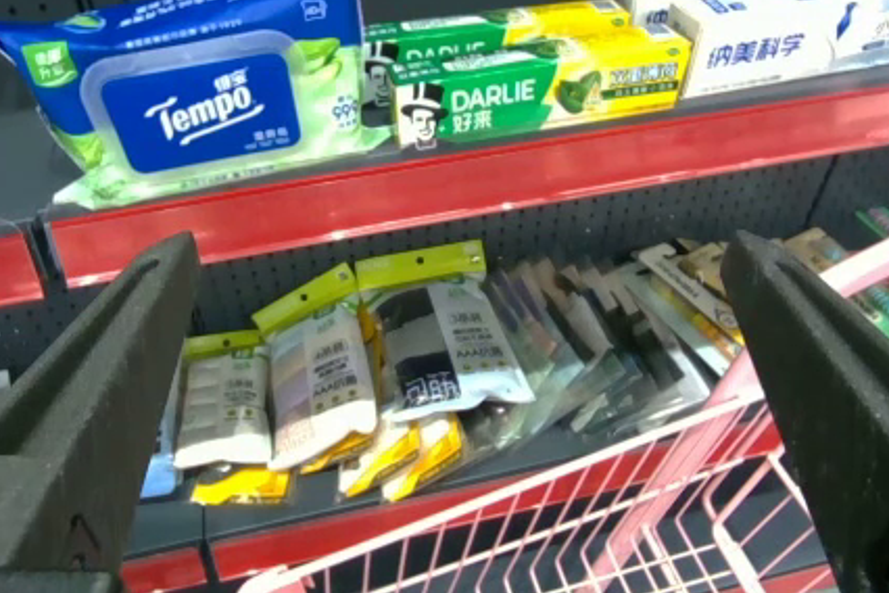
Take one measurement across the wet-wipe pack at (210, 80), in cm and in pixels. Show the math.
True size ≈ 17.3 cm
Edges: (42, 113), (359, 51)
Size in pixels = √((359 − 42)² + (113 − 51)²) = 323 px
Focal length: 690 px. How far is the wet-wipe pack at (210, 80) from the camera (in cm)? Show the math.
Depth = focal length × true size ÷ size in pixels = 690 × 17.3 ÷ 323 = 37.0 cm
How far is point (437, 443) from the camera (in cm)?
72.3
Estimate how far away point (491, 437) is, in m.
0.745
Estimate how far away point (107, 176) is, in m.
0.382
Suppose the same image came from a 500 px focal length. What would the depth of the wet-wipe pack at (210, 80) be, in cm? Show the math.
Depth = focal length × true size ÷ size in pixels = 500 × 17.3 ÷ 323 = 26.8 cm
